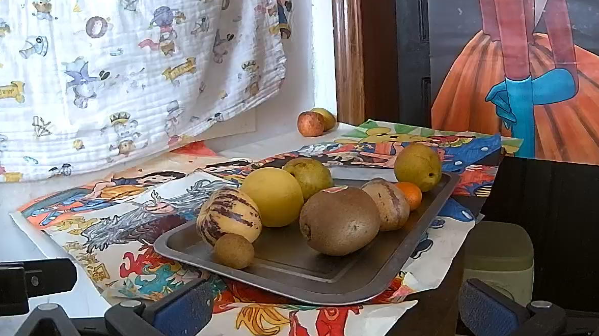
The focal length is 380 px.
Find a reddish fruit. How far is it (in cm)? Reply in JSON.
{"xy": [310, 123], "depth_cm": 83.2}
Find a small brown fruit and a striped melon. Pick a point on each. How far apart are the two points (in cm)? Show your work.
Small brown fruit: at (234, 250), depth ≈ 26.8 cm
Striped melon: at (228, 216), depth ≈ 28.2 cm
Offset in the image plane ≈ 2.5 cm
Depth offset = 28.2 − 26.8 = 1.4 cm
Total distance = √(offset in the image plane² + depth offset²) = √(2.5² + 1.4²) = 2.9 cm
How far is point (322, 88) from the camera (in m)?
0.950
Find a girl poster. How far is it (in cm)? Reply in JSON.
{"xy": [536, 18], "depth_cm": 82.0}
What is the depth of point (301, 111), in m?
0.931
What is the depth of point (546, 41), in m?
0.826
